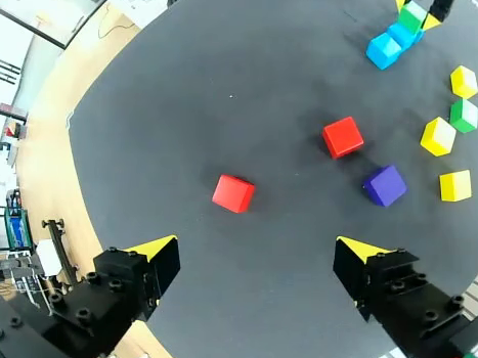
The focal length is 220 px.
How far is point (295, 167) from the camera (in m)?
0.228
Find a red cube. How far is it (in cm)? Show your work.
Position in the image: (232, 194)
Edge pixels: (227, 208), (239, 179)
Span in the image = √((239 - 227)² + (208 - 179)²) = 31 px
Physical span ≈ 3.2 cm
Depth = focal length · physical span / span in the image = 220 · 3.2 / 31 = 22.7 cm
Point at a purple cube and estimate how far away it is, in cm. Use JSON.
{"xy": [385, 186], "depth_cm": 17.5}
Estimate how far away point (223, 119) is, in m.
0.254
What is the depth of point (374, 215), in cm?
20.1
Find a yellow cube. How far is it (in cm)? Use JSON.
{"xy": [437, 140], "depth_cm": 16.4}
